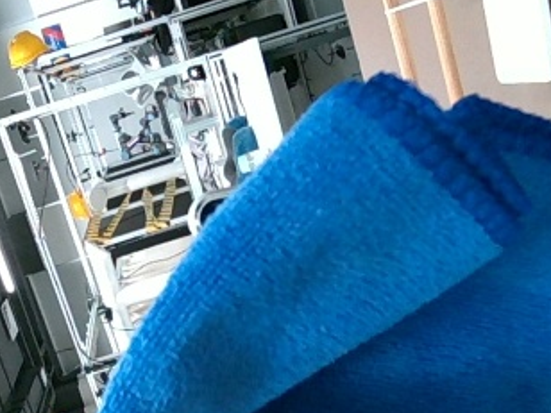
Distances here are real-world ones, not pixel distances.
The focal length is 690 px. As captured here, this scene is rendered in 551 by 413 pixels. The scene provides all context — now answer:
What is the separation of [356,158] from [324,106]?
13 mm

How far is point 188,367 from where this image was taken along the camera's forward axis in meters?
0.134

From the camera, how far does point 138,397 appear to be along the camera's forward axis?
0.430ft

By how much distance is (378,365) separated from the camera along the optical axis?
6.36 inches

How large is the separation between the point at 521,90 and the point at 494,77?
5.4cm

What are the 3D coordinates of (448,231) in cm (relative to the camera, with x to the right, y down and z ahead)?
(3.3, 0.5, 14.3)

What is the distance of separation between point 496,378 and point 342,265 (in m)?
0.052

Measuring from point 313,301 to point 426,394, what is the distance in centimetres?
4.1

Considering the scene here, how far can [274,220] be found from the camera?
0.138 meters

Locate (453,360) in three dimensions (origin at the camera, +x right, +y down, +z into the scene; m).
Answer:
(0.040, 0.035, 0.164)

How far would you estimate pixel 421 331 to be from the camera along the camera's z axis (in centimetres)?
16.3

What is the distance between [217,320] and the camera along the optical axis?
0.445ft

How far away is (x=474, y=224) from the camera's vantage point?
0.143m

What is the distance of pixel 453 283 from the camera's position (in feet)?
0.485

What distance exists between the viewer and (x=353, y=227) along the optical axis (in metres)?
0.141

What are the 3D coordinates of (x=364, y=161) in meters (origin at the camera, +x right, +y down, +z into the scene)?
(0.017, -0.008, 0.140)

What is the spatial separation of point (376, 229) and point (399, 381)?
0.137 feet

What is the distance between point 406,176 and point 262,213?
0.094 feet
